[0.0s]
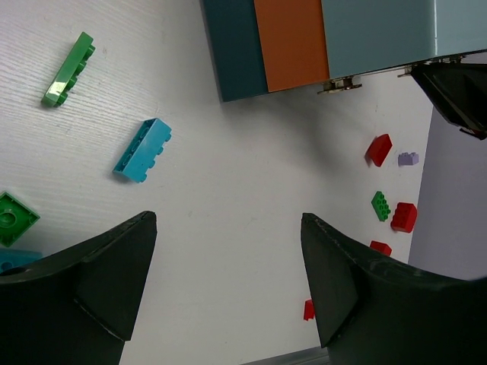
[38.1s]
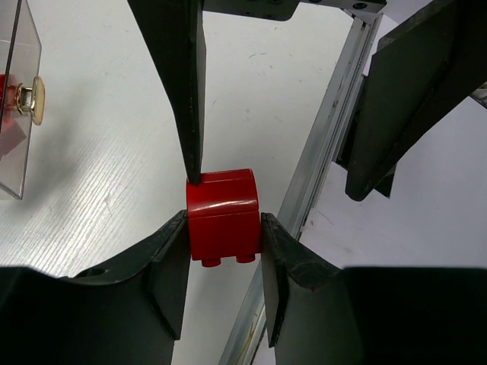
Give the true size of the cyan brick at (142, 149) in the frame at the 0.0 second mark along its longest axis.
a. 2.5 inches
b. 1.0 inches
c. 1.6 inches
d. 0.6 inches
a. 2.5 inches
